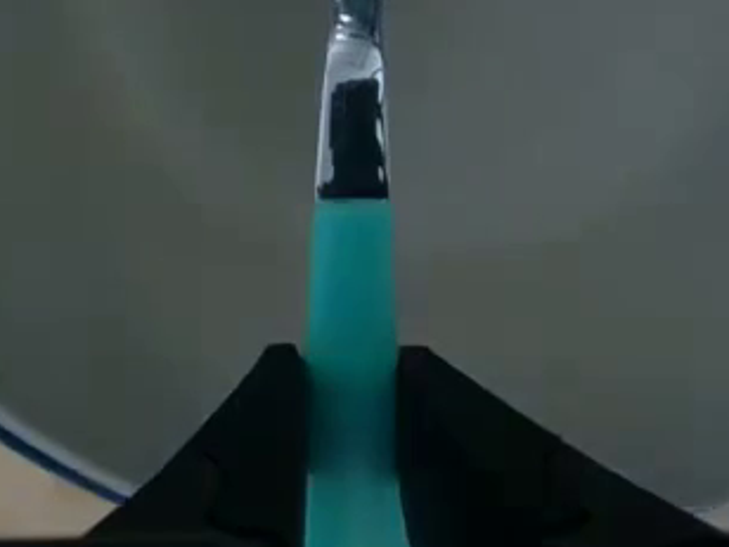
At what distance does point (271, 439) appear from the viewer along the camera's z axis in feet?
0.246

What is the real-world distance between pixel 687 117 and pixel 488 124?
0.106 ft

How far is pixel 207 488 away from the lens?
0.064 m

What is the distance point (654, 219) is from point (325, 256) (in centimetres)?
6.8

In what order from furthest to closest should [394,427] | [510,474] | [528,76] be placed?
[528,76], [394,427], [510,474]

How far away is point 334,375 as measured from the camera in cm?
8.8

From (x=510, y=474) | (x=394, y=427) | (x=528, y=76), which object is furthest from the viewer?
(x=528, y=76)

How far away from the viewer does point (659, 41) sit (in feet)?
0.420

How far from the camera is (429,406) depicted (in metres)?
0.087

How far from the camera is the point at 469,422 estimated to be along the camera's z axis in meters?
0.083

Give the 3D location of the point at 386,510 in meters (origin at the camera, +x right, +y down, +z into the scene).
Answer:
(0.002, 0.027, 0.089)

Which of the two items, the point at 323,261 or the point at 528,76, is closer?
the point at 323,261

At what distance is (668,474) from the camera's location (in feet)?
0.365

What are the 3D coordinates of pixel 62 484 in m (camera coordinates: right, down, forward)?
(-0.075, 0.053, 0.185)

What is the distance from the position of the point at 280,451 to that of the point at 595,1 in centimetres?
9.0

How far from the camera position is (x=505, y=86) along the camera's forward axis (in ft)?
0.430

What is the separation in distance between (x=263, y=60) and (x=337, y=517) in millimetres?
74

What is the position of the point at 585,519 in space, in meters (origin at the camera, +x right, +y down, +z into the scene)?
(0.018, 0.020, 0.064)

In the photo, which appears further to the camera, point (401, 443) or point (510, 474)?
point (401, 443)

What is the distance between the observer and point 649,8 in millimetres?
125

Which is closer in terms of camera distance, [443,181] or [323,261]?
[323,261]

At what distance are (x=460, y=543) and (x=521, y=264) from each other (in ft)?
0.228

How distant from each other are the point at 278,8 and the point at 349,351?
0.201 feet
